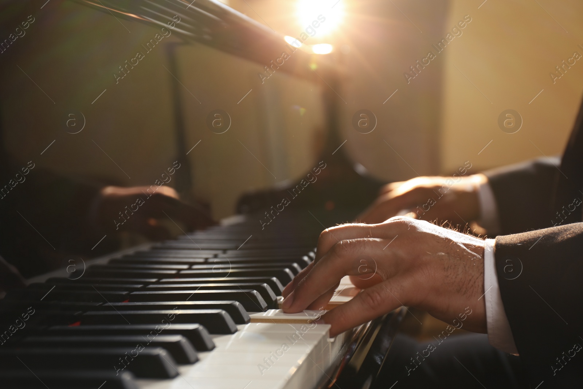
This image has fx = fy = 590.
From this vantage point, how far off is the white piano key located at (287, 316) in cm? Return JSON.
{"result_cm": 33.7}
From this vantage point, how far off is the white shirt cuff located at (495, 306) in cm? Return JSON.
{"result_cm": 36.7}
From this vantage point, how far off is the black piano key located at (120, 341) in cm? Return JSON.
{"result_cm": 29.2}
